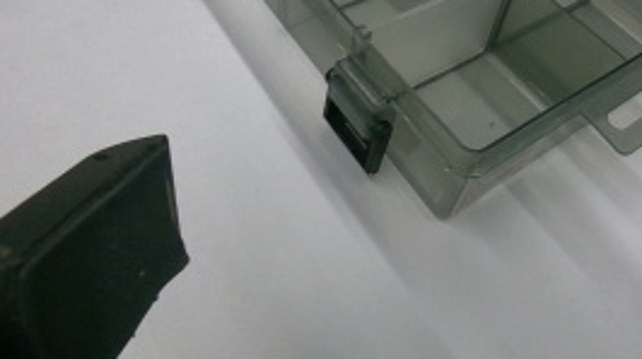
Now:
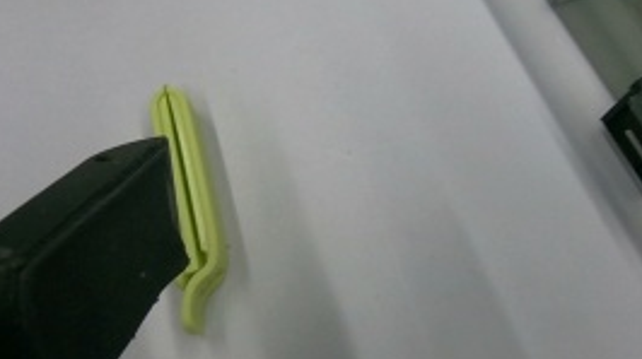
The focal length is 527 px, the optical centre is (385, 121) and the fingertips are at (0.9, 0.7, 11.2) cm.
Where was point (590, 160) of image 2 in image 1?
[318, 153]
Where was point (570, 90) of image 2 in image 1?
[302, 96]
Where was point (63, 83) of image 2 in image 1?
out of view
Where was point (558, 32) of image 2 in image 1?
[294, 50]
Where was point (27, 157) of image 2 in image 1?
out of view
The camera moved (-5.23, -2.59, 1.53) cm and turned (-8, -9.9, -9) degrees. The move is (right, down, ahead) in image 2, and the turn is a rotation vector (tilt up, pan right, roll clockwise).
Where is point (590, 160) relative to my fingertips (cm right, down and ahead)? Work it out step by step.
Same point in image 1: (318, 153)
Lens distortion: small
Without the rotation = (318, 153) rotated by (8, 9.9, 9) degrees = (411, 76)
Parallax in x = 411 − 590 = -179 px
Pixels from centre = 411 − 385 = 26 px
Depth = (focal length × move right − pixels from centre × move ahead) / parallax = (527 × (-5.23) − 26 × 1.53) / (-179) = (-2756.21 − 39.78) / (-179) = -2795.99 / (-179) = 15.6 cm
Right of the camera = (x − centre x) × depth / focal length = (590 − 385) × 15.6 / 527 = 6.1 cm
Down from the camera = (y − centre y) × depth / focal length = (160 − 121) × 15.6 / 527 = 1.2 cm
From the fingertips = (right, down, depth) − fingertips = (6.1, 1.2, 15.6) − (0.9, 0.7, 11.2) = (5.2, 0.5, 4.4) cm
Between the fingers? no
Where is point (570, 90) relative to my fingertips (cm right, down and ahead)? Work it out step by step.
Same point in image 1: (302, 96)
Lens distortion: small
Without the rotation = (302, 96) rotated by (8, 9.9, 9) degrees = (404, 16)
Parallax in x = 404 − 570 = -166 px
Pixels from centre = 404 − 385 = 19 px
Depth = (focal length × move right − pixels from centre × move ahead) / parallax = (527 × (-5.23) − 19 × 1.53) / (-166) = (-2756.21 − 29.07) / (-166) = -2785.28 / (-166) = 16.8 cm
Right of the camera = (x − centre x) × depth / focal length = (570 − 385) × 16.8 / 527 = 5.9 cm
Down from the camera = (y − centre y) × depth / focal length = (90 − 121) × 16.8 / 527 = -1.0 cm
From the fingertips = (right, down, depth) − fingertips = (5.9, -1.0, 16.8) − (0.9, 0.7, 11.2) = (5.0, -1.7, 5.6) cm
Between the fingers? no
